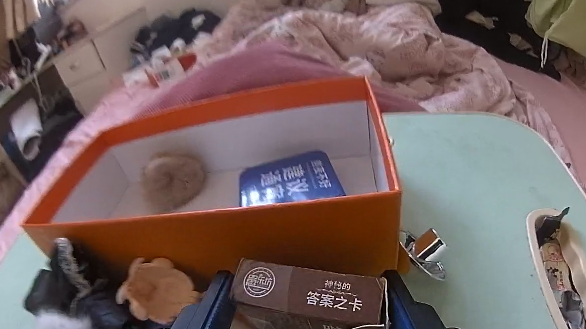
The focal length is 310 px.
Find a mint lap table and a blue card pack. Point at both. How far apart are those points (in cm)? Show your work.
Mint lap table: pixel (480, 184), depth ≈ 19.2 cm
Blue card pack: pixel (290, 179), depth ≈ 19.4 cm
Gap across the image ≈ 13.4 cm
Depth gap = 19.4 − 19.2 = 0.2 cm
Straight-line distance = √(gap across the image² + depth gap²) = √(13.4² + 0.2²) = 13.4 cm
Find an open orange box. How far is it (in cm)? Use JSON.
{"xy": [218, 233], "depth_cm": 12.0}
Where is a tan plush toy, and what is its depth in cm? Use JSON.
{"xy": [158, 288], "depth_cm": 13.3}
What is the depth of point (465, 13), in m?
0.823
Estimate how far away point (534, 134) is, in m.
0.223
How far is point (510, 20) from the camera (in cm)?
72.2
